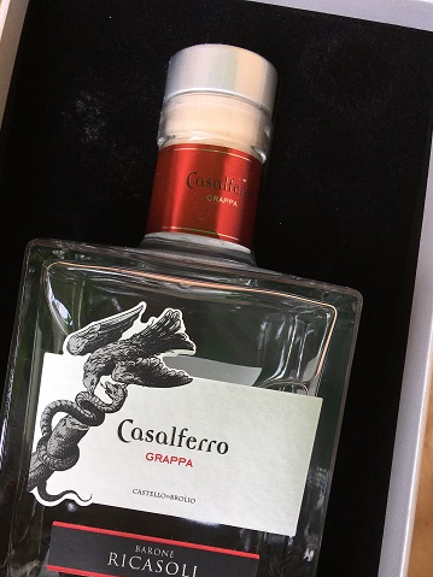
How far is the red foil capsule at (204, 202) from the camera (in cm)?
20.1
